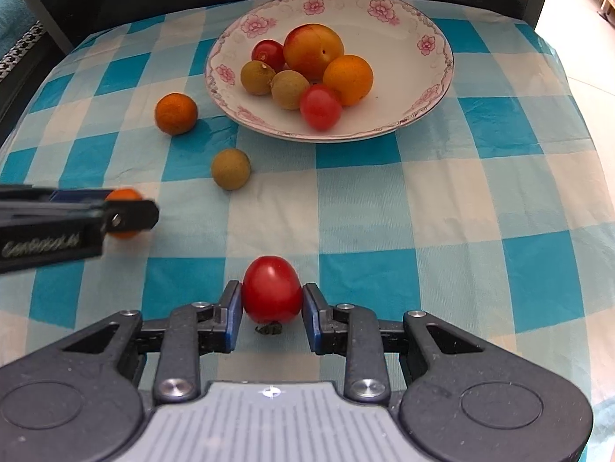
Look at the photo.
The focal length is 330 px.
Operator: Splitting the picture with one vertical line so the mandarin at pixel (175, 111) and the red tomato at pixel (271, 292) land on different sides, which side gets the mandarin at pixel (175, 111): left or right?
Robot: left
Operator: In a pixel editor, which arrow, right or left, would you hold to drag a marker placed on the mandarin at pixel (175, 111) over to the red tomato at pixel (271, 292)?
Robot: right
